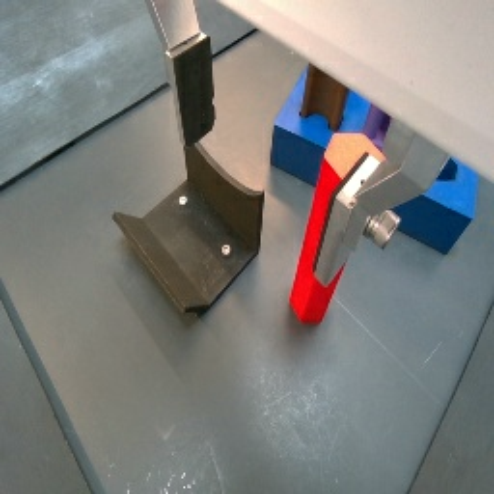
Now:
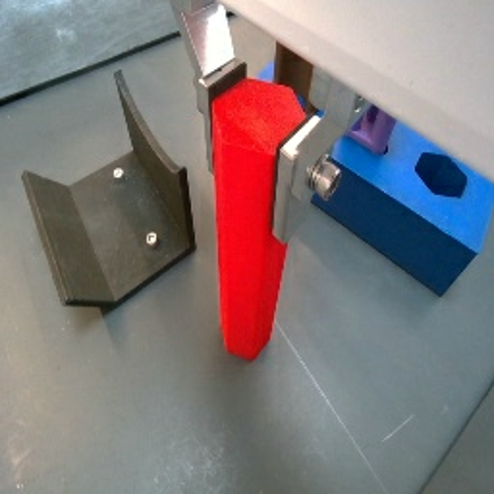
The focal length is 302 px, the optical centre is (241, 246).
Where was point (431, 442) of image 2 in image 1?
[456, 357]
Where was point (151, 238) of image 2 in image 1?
[225, 249]
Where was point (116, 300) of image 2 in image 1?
[210, 303]
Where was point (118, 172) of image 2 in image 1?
[182, 200]
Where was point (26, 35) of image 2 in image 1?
[71, 91]
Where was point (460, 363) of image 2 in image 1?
[466, 300]
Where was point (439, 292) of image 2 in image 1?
[444, 251]
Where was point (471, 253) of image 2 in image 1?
[467, 220]
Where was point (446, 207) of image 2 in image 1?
[446, 188]
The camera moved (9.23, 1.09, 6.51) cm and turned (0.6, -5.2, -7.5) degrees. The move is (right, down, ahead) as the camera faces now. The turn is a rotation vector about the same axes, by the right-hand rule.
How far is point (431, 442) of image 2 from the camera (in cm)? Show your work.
In image 1: (456, 357)
Lens distortion: small, but non-square pixels can throw off triangulation
Estimated depth ≈ 20.8 cm
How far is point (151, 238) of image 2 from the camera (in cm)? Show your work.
In image 1: (225, 249)
Lens distortion: small
With the camera's turn undone = (225, 249) rotated by (-0.6, 5.2, 7.5) degrees = (252, 252)
Parallax in x = 252 − 151 = 101 px
Pixels from centre = 252 − 241 = 11 px
Depth = (focal length × move right − pixels from centre × move ahead) ÷ parallax = (302 × 9.23 − 11 × 6.51) ÷ 101 = (2787.46 − 71.61) ÷ 101 = 2715.85 ÷ 101 = 26.9 cm
